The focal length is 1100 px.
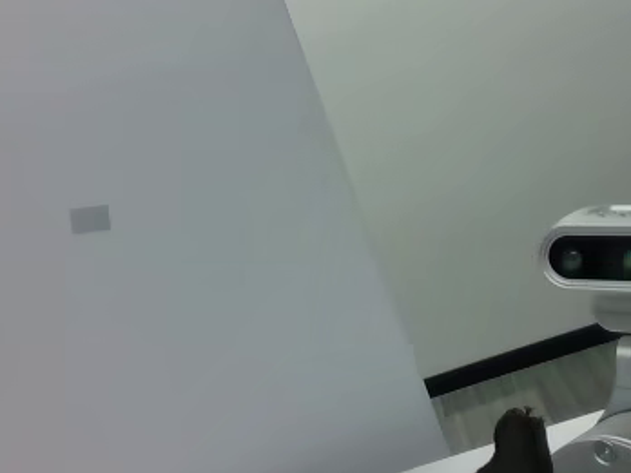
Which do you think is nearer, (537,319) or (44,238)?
(44,238)

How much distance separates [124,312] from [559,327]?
65.98 inches

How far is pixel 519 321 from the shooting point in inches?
94.19

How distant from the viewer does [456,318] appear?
7.817 feet

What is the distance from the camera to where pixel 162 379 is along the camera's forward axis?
34.80 inches

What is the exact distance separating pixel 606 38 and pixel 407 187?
1.634 ft

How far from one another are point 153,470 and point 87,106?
0.981ft

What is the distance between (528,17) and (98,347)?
1.567m

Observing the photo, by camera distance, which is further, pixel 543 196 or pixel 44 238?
pixel 543 196

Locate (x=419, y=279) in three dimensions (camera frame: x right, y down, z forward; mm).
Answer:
(221, 92, 2355)

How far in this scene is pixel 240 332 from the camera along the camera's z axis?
878mm

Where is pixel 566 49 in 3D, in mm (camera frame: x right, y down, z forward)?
(507, -379, 2245)

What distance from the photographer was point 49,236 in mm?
857

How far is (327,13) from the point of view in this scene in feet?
7.234

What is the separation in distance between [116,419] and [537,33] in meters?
1.577

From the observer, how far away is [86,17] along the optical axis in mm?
822

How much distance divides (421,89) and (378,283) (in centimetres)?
142.8

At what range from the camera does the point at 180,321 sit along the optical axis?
0.875m

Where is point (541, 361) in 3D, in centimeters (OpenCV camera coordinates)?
(49.7, 27.6, 246.8)

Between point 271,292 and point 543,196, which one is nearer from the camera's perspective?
point 271,292

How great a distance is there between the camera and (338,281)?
87.2 centimetres
